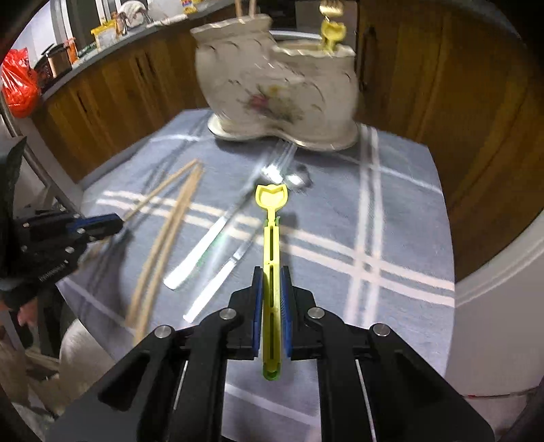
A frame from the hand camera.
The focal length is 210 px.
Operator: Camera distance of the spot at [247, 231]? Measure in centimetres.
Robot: About 17.7cm.
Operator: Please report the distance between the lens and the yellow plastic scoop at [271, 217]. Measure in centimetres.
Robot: About 14.9cm.
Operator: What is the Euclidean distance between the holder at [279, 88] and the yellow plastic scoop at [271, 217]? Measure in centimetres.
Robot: About 12.1cm.
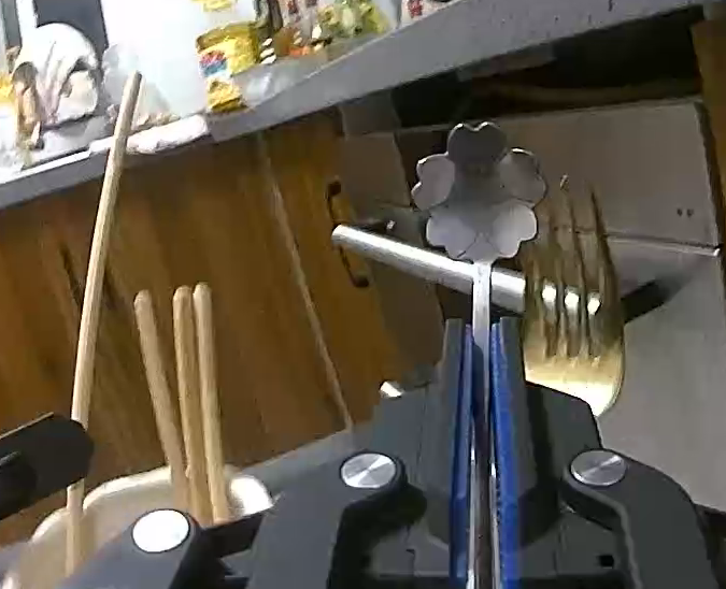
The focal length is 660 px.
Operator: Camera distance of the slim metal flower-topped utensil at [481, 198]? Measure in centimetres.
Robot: About 14.5cm.
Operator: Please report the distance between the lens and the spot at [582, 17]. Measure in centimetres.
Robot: About 28.4cm.
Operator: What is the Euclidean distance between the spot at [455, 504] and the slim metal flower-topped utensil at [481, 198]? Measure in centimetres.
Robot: About 8.2cm.
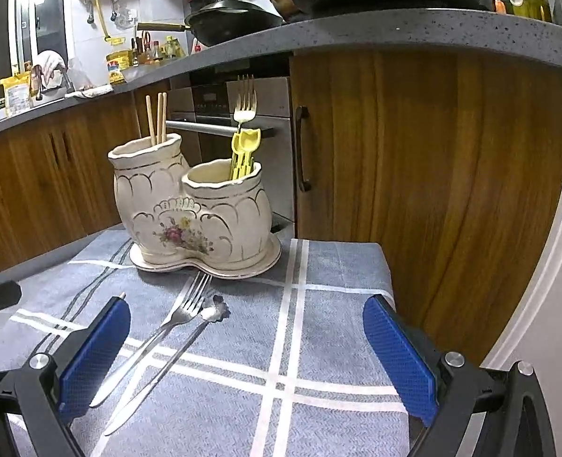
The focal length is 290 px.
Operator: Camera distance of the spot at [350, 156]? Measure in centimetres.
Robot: About 42.5cm.
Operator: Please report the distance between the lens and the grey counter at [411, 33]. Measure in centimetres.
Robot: About 24.6cm.
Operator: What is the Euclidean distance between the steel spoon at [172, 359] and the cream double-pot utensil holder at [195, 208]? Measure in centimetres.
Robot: About 14.0cm.
